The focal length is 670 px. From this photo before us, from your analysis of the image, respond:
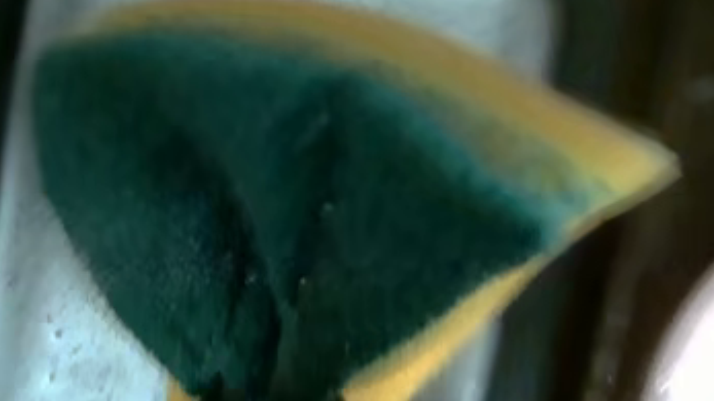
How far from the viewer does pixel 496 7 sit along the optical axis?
0.220 meters

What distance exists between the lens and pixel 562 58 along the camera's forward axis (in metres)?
0.223

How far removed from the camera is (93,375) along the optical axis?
230 mm

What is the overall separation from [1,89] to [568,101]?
188mm

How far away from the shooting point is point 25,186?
8.71 inches

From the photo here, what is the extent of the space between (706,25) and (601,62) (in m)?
0.037

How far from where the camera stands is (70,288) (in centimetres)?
22.7

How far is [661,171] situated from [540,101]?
48 mm

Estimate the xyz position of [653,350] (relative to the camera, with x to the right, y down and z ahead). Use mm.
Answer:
(98, 50, 239)

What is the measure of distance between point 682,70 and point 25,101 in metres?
0.220

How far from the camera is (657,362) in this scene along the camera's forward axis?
240mm

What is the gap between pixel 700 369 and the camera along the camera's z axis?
24.0cm

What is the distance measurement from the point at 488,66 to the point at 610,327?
0.319 feet

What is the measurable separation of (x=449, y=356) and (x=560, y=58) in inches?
4.15

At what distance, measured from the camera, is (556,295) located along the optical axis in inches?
9.18

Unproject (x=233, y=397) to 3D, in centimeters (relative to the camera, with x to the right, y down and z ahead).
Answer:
(-1.5, 2.4, 8.2)

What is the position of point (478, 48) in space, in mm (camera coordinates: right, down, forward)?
(39, -50, 222)

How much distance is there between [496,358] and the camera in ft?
0.765
